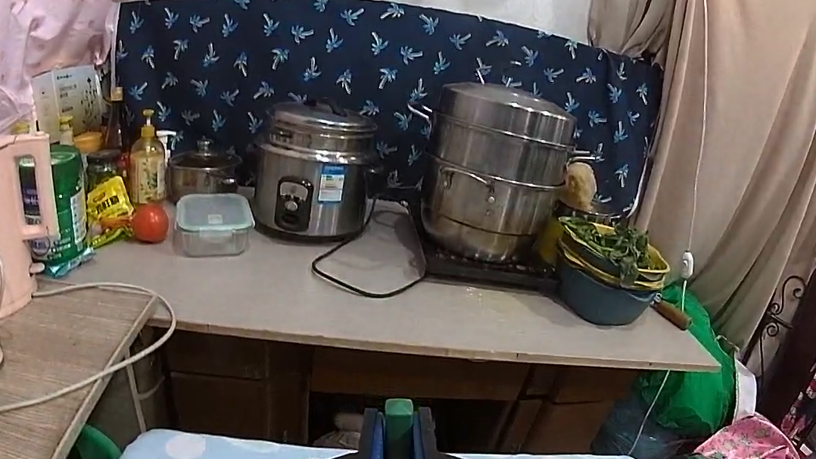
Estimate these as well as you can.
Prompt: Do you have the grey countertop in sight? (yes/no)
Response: Yes

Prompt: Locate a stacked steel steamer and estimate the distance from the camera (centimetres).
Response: (502, 172), 80.0 centimeters

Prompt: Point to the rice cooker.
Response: (313, 172)

